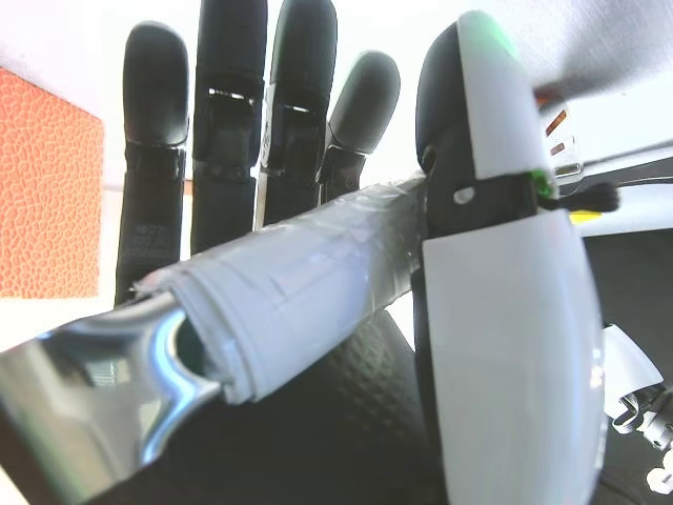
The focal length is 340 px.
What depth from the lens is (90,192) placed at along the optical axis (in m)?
0.169

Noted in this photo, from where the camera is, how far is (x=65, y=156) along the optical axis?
0.509 ft

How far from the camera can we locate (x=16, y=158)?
13.5cm

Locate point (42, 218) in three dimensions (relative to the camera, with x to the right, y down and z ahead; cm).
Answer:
(-13.5, -2.4, 14.6)

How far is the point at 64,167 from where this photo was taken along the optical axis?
0.510ft

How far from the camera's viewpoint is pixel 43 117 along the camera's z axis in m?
0.144

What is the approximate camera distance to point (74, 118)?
0.158 meters

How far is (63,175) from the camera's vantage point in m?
0.154

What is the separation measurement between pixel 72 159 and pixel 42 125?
0.018 metres

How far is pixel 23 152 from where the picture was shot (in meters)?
0.138

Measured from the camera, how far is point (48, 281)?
150mm

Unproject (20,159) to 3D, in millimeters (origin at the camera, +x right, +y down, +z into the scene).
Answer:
(-138, -48, 137)

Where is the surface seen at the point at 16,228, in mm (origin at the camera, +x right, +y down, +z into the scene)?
(-138, -18, 136)
